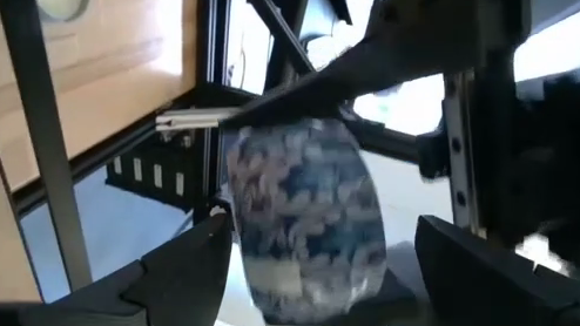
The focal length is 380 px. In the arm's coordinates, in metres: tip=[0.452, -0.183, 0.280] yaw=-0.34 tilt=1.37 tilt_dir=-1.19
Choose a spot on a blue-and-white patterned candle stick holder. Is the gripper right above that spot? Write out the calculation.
Blue-and-white patterned candle stick holder: at (305, 218)
Where the gripper would land: (33, 143)
Gap right in the image ≈ -0.002 m
Gap up in the image ≈ 0.015 m (measured in the arm's xy plane; from this camera angle, the point appears below the landing spot)
Image right, in the arm's axes = (cos(yaw), sin(yaw)) = (cos(-0.34), sin(-0.34)) = (0.943, -0.333)
Image up, in the arm's axes = (-sin(yaw), cos(yaw)) = (0.333, 0.943)
Move = gap right × image right + gap up × image up = -0.002 × (0.943, -0.333) + 0.015 × (0.333, 0.943) = (0.003, 0.015) m
Goal = tip + move = (0.452, -0.183) + (0.003, 0.015) = (0.455, -0.168) m
Distance to move = √(0.003² + 0.015²) = 0.015 m
Lined up (within 0.02 m)? 0.015 < 0.02, so yes
